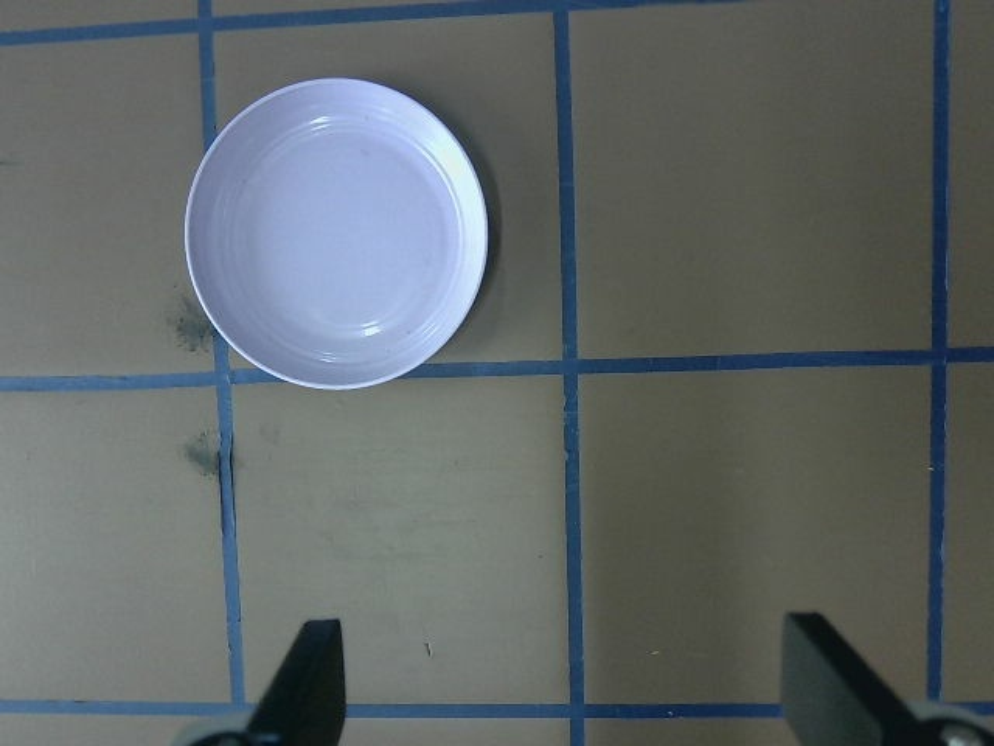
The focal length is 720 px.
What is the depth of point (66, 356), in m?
0.505
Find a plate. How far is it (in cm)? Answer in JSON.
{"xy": [336, 210], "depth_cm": 48.4}
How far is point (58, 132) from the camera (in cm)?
49.6
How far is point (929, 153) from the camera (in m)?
0.462
